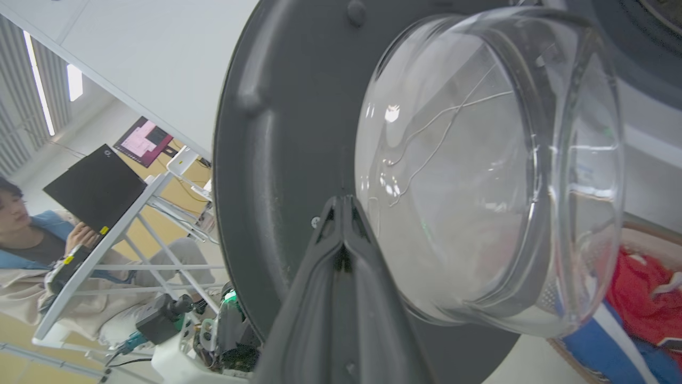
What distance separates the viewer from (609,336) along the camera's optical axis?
35.9 cm

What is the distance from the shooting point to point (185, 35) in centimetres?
54.7

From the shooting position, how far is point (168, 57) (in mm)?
548

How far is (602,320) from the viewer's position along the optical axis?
1.208 feet

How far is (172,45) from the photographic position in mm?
544

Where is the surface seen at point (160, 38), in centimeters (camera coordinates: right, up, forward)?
(-37.4, 31.7, 53.8)

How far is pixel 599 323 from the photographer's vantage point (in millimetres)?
370

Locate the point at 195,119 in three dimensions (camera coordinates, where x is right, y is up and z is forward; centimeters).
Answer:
(-33.3, 16.1, 60.5)

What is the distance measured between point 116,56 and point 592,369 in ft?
3.298

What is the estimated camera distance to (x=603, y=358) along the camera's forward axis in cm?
35.1

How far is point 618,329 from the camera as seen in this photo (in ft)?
1.173

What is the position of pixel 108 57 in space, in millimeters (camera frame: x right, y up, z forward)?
(-506, 290, 556)

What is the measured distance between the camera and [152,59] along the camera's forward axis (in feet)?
1.796

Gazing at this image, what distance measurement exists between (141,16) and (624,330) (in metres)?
1.027
